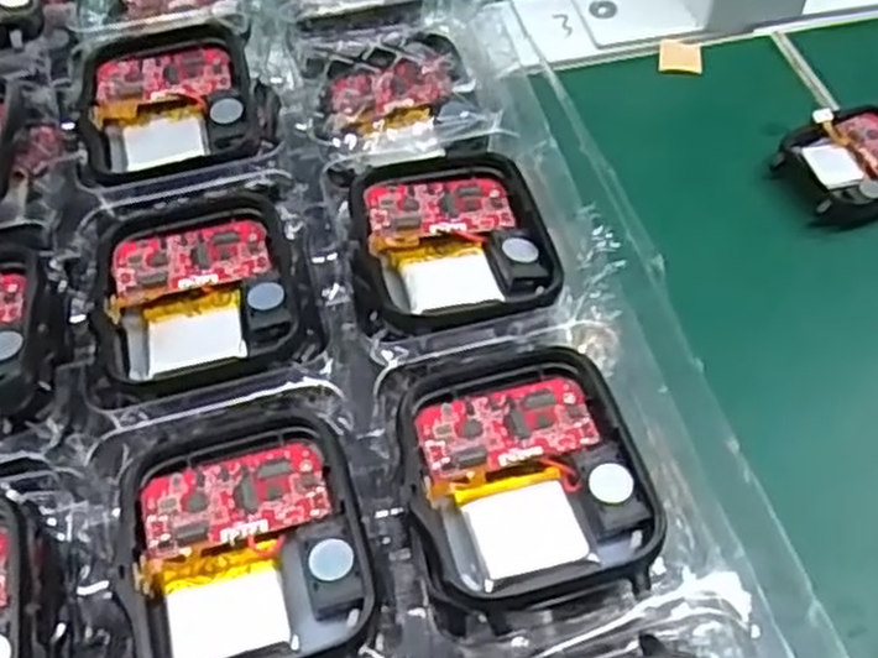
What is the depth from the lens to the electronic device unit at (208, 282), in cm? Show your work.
Edge pixels: (92, 325), (307, 271)
Actual size across the view ≈ 4.4 cm
Size in pixels = √((307 - 92)² + (325 - 271)²) = 222 px
Focal length ≈ 930 px
Distance from the camera = focal length · actual size / size in pixels = 930 · 4.4 / 222 = 18.4 cm
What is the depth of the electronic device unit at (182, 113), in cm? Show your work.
Edge pixels: (79, 116), (251, 81)
Actual size across the view ≈ 4.1 cm
Size in pixels = √((251 - 79)² + (116 - 81)²) = 176 px
Distance from the camera = focal length · actual size / size in pixels = 930 · 4.1 / 176 = 21.7 cm
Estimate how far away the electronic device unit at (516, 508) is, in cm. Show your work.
Edge pixels: (480, 357), (554, 608)
Actual size across the view ≈ 4.4 cm
Size in pixels = √((554 - 480)² + (608 - 357)²) = 262 px
Distance from the camera = focal length · actual size / size in pixels = 930 · 4.4 / 262 = 15.6 cm
